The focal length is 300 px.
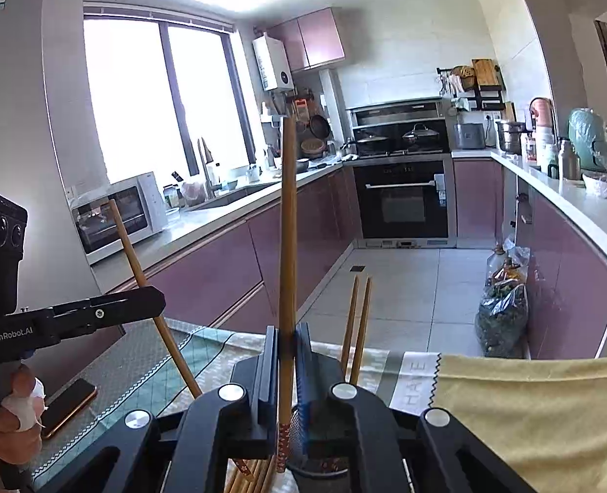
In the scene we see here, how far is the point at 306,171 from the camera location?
2220mm

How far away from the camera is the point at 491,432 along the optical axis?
235mm

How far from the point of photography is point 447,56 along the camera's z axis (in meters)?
2.14

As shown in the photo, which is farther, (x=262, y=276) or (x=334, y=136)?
(x=334, y=136)

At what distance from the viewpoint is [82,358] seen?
557mm

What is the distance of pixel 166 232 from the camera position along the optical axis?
3.698 feet

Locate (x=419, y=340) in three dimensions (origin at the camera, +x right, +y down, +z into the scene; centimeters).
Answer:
(61.5, 48.4, 144.2)

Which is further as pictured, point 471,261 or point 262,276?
point 471,261

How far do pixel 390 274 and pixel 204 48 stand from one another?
7.662 feet

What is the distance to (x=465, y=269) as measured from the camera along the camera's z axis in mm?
1990

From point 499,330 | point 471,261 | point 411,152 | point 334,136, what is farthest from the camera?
point 334,136

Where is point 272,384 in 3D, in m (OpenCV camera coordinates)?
(-0.009, 0.042, 0.086)

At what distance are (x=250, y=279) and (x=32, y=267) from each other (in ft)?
3.20

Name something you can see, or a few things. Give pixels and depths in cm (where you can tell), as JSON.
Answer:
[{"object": "yellow cloth", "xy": [542, 427]}, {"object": "phone", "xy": [69, 407], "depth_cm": 34.7}, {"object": "dark cup", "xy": [324, 483], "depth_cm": 18.2}, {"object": "oven", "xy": [402, 206], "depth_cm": 240.3}]

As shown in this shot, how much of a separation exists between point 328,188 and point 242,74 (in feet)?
4.16

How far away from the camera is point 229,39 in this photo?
7.070 ft

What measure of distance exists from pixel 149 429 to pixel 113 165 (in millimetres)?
1710

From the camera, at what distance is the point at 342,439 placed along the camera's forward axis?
0.07 m
